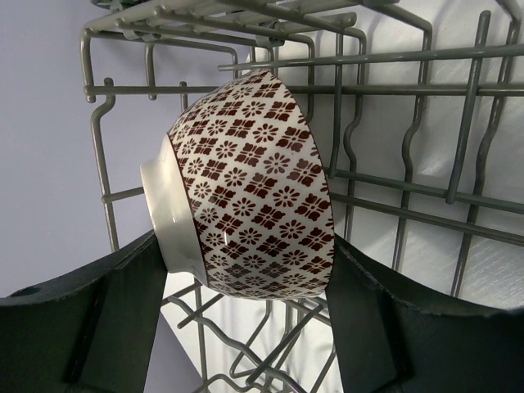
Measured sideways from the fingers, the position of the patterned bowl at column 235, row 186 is 0.2 cm left.
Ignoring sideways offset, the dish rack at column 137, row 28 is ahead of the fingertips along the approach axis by 5.2 cm.
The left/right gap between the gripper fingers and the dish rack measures 4.5 cm left.
